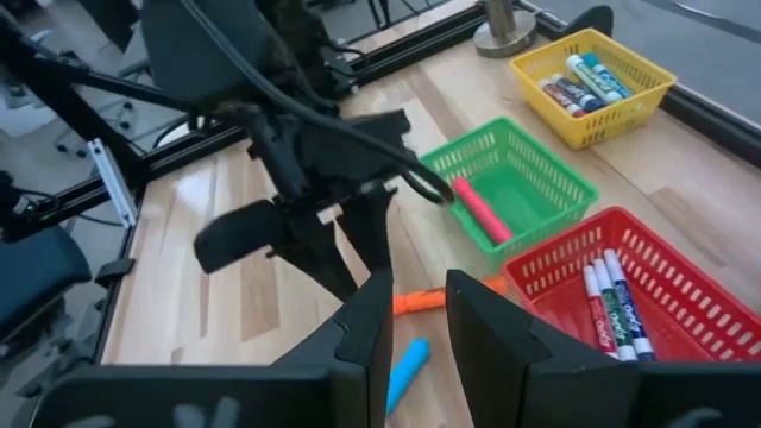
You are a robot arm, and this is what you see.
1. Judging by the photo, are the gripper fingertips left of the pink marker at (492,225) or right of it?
Left.
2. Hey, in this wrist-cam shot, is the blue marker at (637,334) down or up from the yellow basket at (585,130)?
Down.
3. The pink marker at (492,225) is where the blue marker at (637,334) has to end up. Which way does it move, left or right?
Left.
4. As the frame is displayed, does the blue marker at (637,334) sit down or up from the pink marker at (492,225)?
Down.
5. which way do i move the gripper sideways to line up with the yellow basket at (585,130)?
Right.
